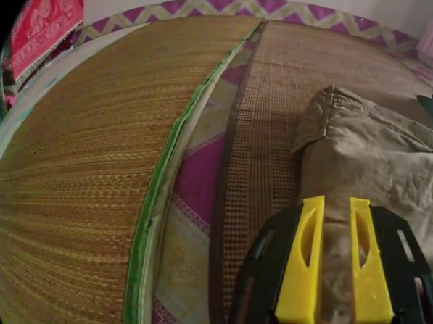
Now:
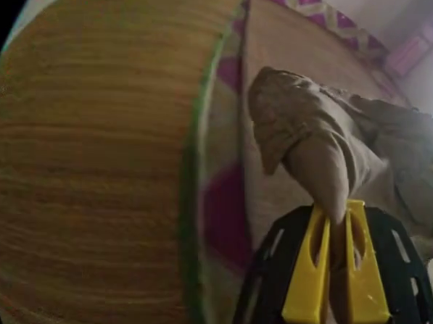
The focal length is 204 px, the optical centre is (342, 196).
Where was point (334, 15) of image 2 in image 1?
[353, 20]
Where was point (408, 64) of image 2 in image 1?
out of view
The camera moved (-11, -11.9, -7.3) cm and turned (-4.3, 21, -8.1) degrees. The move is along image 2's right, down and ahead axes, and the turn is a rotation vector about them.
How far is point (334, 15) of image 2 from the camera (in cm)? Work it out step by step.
In image 1: (353, 20)
Lens distortion: too large to triangulate
Estimated depth ≈ 142.0 cm
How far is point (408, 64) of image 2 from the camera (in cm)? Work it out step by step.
In image 1: out of view, so can't triangulate
Estimated depth ≈ 179.6 cm
